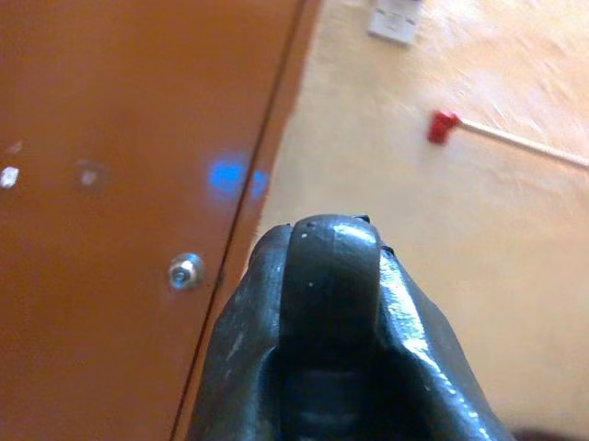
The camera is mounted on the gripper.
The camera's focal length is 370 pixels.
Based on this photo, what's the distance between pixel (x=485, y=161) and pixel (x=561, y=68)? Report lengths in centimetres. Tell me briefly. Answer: I'd say 21.3 cm.
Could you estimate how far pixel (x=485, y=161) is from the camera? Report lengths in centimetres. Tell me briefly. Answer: It's 64.2 cm away.
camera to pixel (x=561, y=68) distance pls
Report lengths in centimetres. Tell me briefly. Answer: 64.7 cm, roughly.
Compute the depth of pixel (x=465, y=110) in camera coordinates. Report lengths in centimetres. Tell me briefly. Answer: About 63.7 cm from the camera.
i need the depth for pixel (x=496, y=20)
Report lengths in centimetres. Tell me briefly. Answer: 63.9 cm.
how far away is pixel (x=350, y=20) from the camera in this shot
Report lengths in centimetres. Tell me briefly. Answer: 62.4 cm or so.
